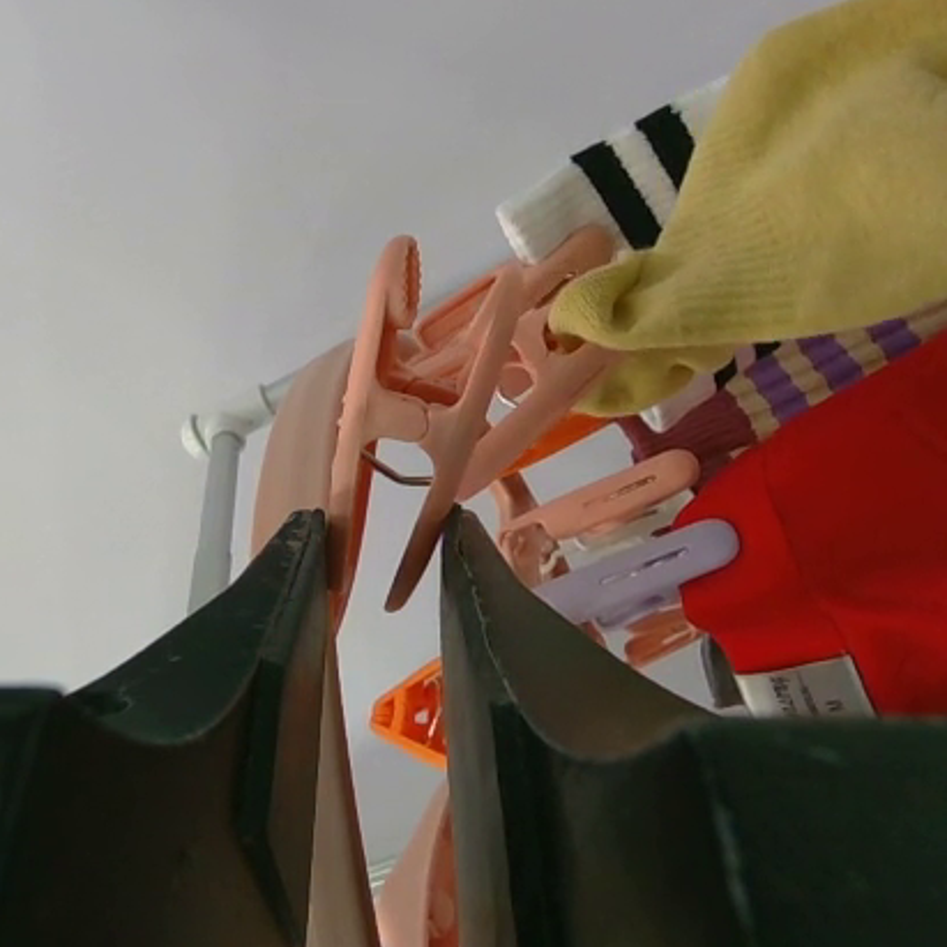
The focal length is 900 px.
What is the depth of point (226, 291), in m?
0.683
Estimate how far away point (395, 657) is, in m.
0.755
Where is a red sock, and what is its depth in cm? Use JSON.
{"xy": [943, 482], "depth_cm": 26.6}
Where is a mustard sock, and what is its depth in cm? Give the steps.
Pixel: (874, 137)
Endpoints: (784, 26), (900, 317)
Apparent size = √((900 − 784)² + (317 − 26)²) = 313 px
Actual size ≈ 6.3 cm
Distance from the camera = focal length × actual size ÷ apparent size = 900 × 6.3 ÷ 313 = 18.1 cm
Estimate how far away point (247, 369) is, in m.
0.703
